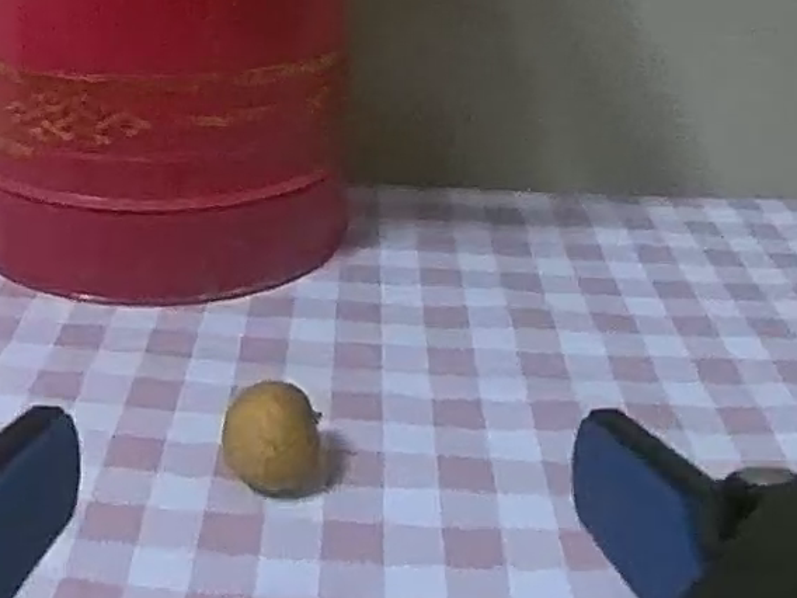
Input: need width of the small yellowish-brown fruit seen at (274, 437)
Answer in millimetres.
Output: Approx. 24 mm.
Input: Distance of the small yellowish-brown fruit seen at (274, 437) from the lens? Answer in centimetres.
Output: Approx. 24.9 cm.
